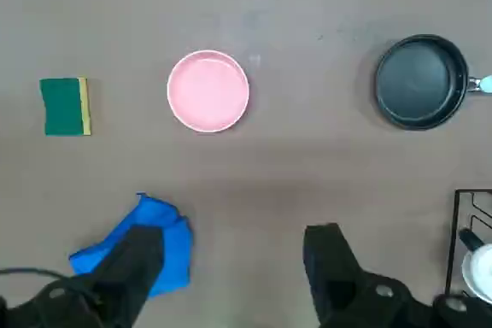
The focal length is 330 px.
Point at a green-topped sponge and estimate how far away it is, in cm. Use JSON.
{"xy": [63, 95], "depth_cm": 58.0}
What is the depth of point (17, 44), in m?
0.580
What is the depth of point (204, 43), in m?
0.579
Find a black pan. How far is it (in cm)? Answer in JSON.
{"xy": [424, 82], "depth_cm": 58.6}
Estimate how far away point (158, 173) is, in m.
0.617
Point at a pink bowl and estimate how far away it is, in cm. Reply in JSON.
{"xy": [207, 84], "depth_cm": 57.3}
